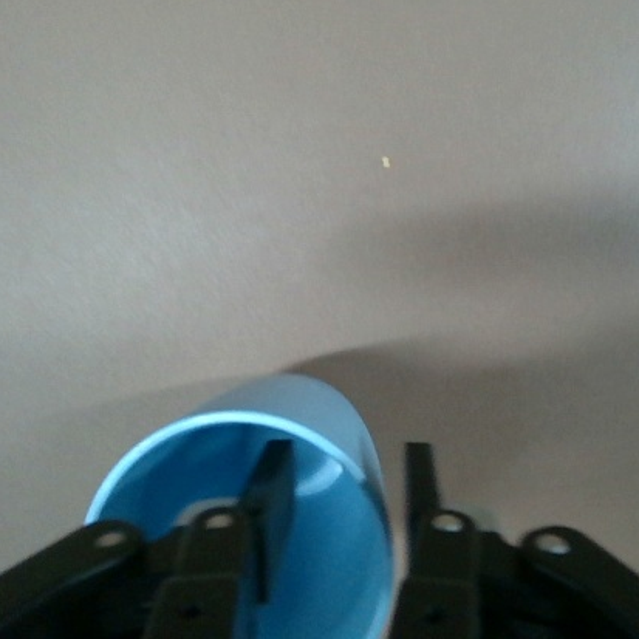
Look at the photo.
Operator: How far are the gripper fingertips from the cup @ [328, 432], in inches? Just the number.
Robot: 0.9
